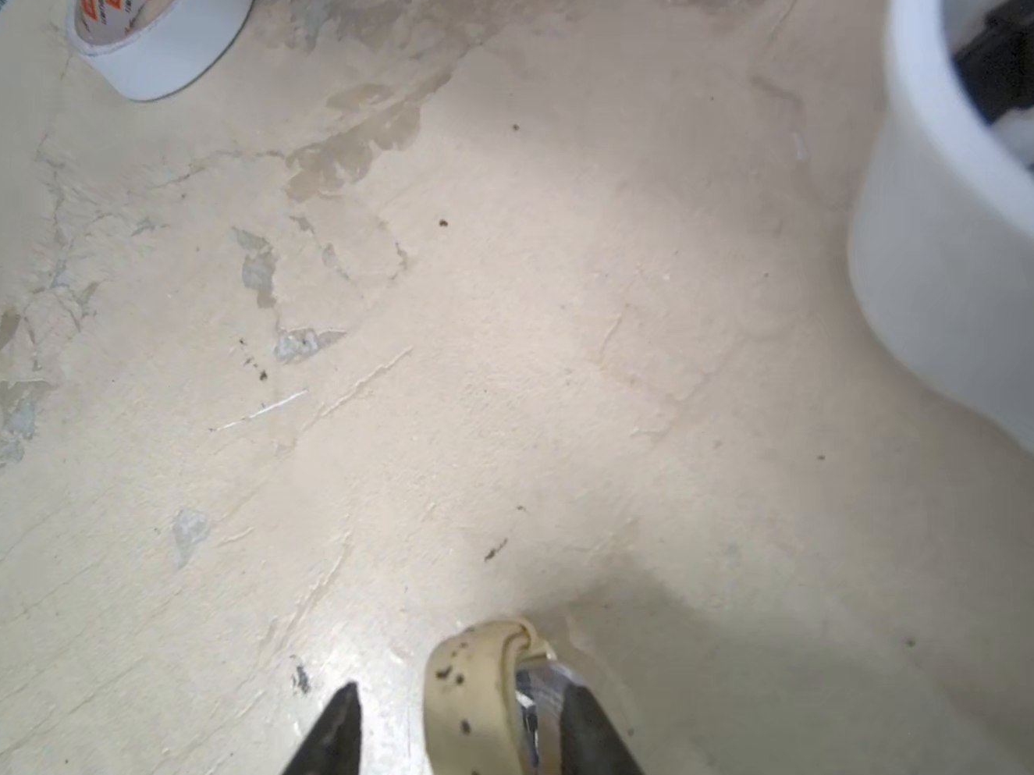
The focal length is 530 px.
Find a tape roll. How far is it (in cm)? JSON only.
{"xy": [151, 35], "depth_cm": 22.7}
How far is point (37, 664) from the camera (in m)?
0.187
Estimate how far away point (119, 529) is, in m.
0.190
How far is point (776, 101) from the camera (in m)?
0.152
